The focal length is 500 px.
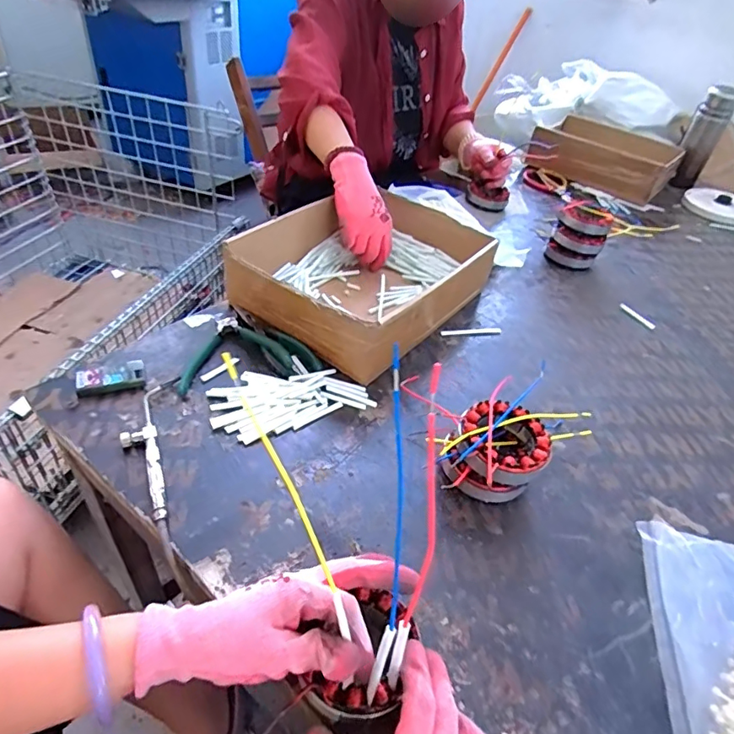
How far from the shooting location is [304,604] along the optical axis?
1.062 feet

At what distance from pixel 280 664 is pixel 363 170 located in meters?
0.623

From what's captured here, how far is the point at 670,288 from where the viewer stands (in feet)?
2.856

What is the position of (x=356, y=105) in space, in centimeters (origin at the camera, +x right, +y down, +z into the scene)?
(-2.0, -50.8, 98.5)

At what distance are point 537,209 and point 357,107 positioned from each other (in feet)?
1.388

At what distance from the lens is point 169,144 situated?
1.209 meters

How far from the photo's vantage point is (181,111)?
1.165 metres

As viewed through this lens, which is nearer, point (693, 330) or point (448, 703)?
point (448, 703)

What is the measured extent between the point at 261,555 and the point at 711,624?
351mm

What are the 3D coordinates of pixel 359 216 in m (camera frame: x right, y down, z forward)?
(-0.010, -0.212, 0.712)

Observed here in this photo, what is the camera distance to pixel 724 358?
0.724 m

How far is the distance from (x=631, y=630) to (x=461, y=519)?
6.27 inches

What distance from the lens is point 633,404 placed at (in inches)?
24.53

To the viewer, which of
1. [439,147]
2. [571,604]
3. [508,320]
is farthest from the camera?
[439,147]

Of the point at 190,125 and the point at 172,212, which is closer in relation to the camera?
the point at 190,125

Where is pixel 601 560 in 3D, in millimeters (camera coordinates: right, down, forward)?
(212, 175, 455)

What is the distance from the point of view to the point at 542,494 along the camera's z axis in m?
0.501

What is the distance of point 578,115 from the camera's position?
1317mm

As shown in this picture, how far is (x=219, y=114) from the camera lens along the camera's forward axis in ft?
3.642

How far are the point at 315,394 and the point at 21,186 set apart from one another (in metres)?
1.320

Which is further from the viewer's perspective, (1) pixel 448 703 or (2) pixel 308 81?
(2) pixel 308 81

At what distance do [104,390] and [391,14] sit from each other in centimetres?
83.9

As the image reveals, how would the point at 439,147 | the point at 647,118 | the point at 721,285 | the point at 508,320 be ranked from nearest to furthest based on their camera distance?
1. the point at 508,320
2. the point at 721,285
3. the point at 439,147
4. the point at 647,118
